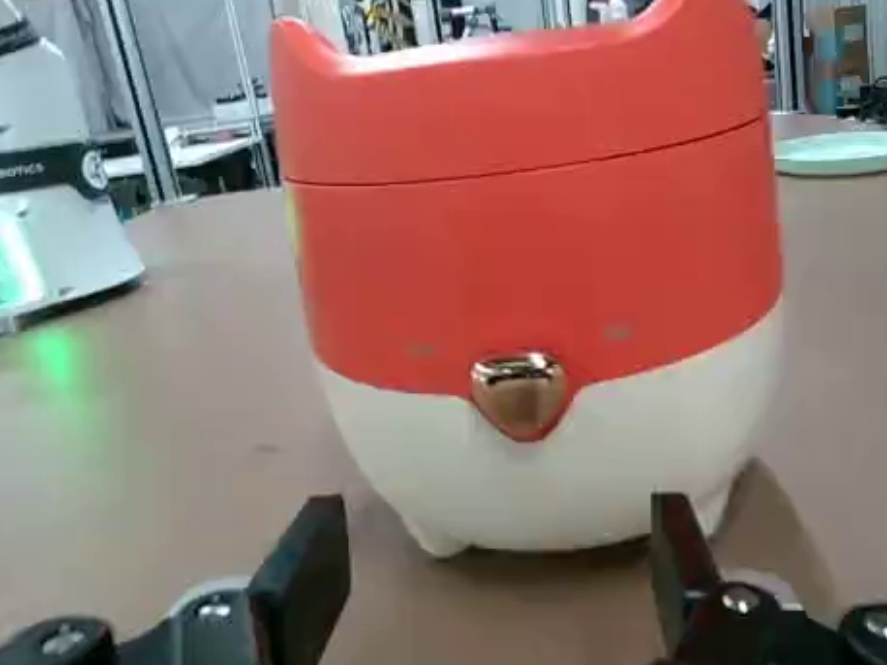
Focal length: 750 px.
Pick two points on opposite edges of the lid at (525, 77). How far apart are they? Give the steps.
Actual size ≈ 14.5 cm
Endpoints: (276, 113), (757, 44)
Size in the image = √((757 − 276)² + (113 − 44)²) = 486 px
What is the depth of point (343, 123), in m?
0.204
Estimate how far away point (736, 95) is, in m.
0.216
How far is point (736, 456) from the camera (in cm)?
25.5
